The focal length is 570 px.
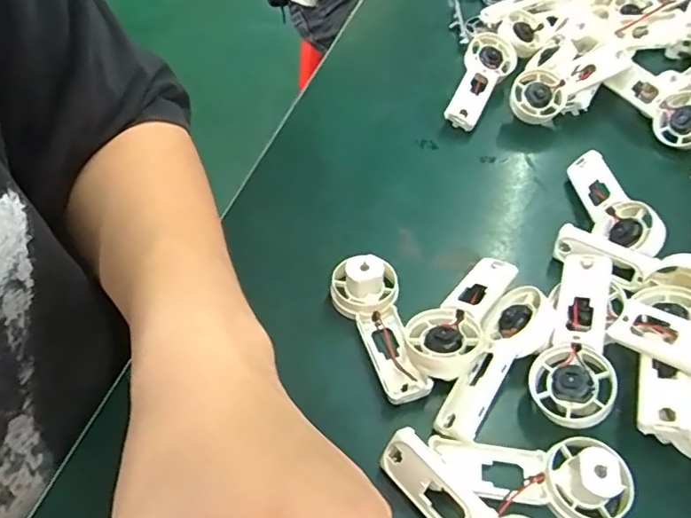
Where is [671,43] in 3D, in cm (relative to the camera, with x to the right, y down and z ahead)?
(27.8, -18.5, 48.9)

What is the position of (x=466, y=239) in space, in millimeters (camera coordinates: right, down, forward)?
(79, -13, 376)

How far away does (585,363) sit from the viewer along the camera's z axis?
28.8 cm

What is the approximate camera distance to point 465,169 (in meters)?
0.42

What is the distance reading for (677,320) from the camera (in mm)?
277

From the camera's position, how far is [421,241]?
371 mm

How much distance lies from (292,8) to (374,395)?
902mm

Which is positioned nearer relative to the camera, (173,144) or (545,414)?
(545,414)

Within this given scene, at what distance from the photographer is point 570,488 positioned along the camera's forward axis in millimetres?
262

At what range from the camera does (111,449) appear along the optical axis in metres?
0.32

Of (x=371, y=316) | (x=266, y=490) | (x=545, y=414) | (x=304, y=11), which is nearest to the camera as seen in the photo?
(x=266, y=490)

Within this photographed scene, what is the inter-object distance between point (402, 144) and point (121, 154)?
0.21 m

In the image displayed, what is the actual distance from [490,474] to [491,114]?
29.0cm

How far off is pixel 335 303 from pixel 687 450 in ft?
0.62

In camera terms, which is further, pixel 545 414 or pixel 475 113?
pixel 475 113

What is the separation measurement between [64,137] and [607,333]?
0.29 metres

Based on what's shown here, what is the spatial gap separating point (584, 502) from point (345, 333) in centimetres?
14.6

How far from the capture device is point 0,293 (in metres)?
0.22

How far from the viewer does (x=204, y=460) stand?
0.510ft

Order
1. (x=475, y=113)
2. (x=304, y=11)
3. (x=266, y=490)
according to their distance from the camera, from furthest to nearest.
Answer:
(x=304, y=11) → (x=475, y=113) → (x=266, y=490)

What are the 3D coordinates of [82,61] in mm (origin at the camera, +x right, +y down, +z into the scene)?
(-126, -95, 274)

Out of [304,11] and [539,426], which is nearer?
[539,426]

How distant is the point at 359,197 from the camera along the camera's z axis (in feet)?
1.31
